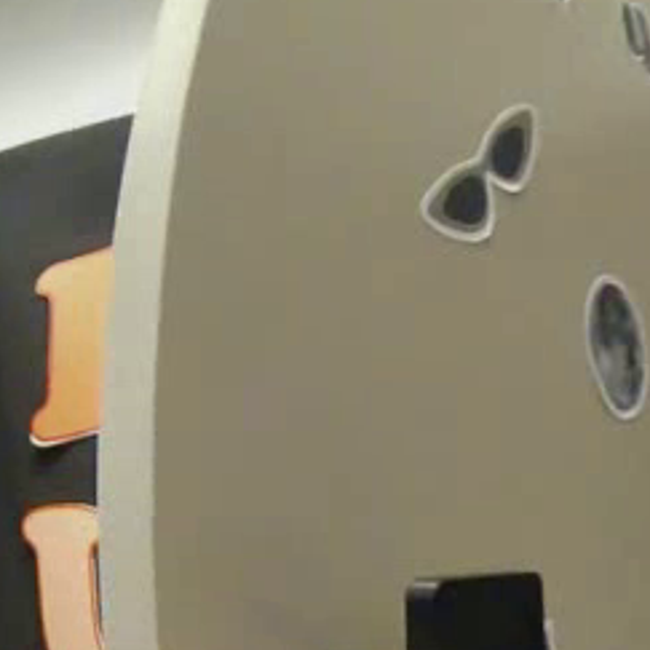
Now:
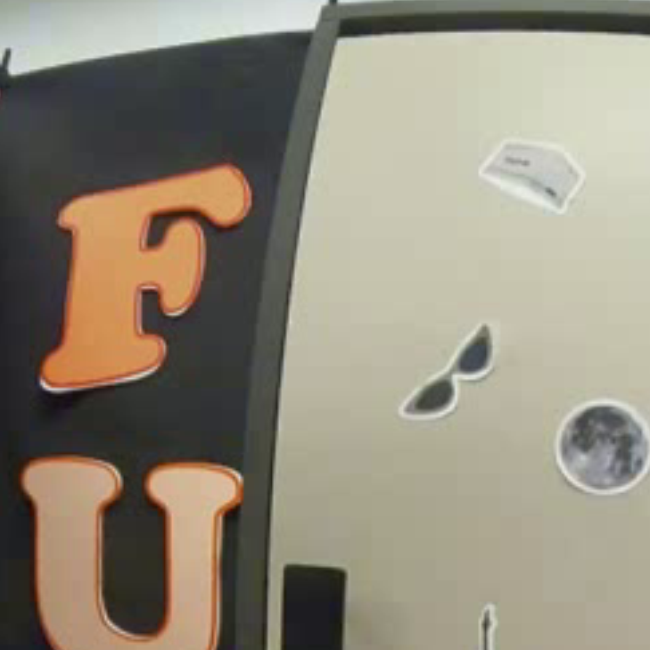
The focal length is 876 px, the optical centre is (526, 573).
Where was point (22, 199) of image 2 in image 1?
[3, 270]
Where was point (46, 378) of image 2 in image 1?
[35, 434]
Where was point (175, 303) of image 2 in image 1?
hidden
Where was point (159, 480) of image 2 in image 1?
hidden
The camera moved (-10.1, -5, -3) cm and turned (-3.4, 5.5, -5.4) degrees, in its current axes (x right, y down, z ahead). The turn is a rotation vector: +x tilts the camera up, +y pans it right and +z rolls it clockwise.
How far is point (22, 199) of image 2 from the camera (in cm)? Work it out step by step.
Same point in image 1: (3, 270)
Lens distortion: too large to triangulate
Depth by eye ≈ 94.5 cm
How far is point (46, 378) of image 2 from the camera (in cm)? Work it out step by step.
Same point in image 1: (35, 434)
Lens distortion: too large to triangulate
Depth by eye ≈ 94.0 cm
